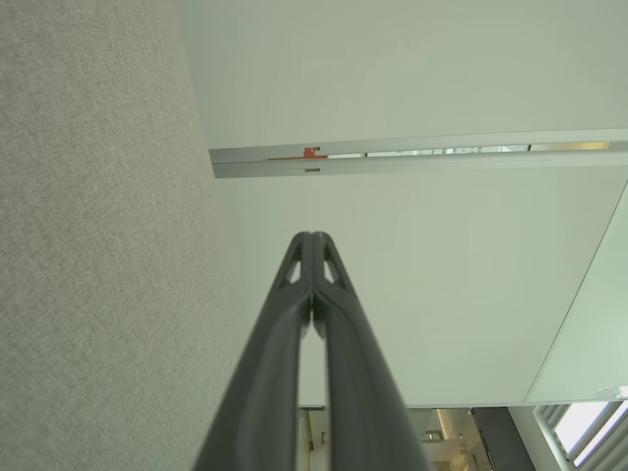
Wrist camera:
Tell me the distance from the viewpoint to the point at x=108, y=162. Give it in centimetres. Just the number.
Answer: 20.5
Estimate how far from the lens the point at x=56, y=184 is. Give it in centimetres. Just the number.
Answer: 16.6
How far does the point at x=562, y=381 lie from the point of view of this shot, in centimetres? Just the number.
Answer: 115.4
